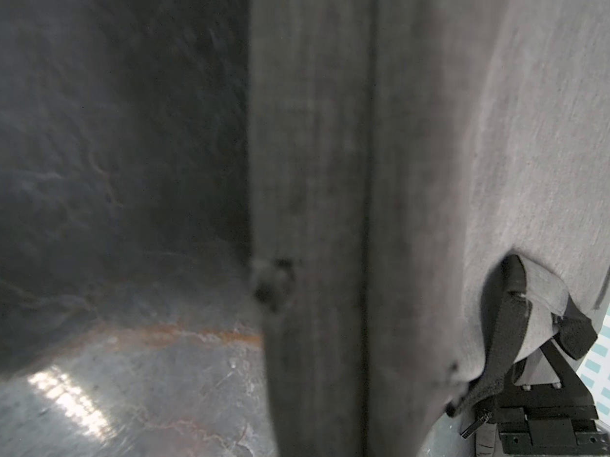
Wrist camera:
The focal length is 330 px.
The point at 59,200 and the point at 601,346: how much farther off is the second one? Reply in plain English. The camera's distance to the point at 601,346 is greater than its distance to the point at 59,200 by 564 mm.
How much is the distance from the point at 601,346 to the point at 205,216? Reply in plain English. The 3D distance between the point at 601,346 and the point at 205,216 comes to 935 mm.
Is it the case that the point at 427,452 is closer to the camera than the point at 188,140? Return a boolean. false
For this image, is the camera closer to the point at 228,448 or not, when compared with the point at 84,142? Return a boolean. false
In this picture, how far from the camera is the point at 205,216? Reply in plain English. The camera depth at the point at 205,216 is 102 mm.
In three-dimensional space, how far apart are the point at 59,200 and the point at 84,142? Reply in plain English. Between the point at 59,200 and the point at 84,142, the distance is 14 mm.
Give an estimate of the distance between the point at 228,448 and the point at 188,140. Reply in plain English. The distance separating the point at 228,448 and the point at 188,140 is roughly 115 mm.
